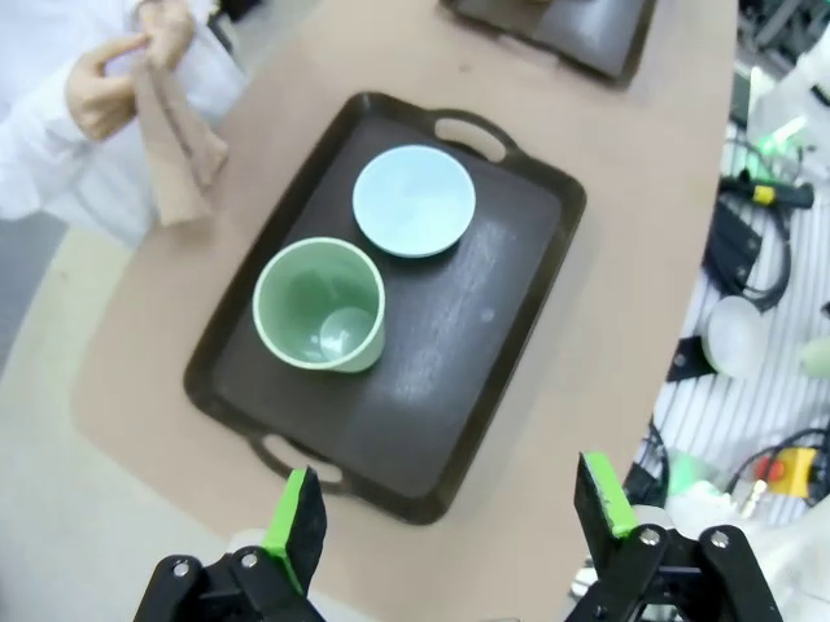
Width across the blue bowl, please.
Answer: About 114mm.
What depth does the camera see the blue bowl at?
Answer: About 433mm.
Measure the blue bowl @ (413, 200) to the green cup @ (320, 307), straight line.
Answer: About 132mm.
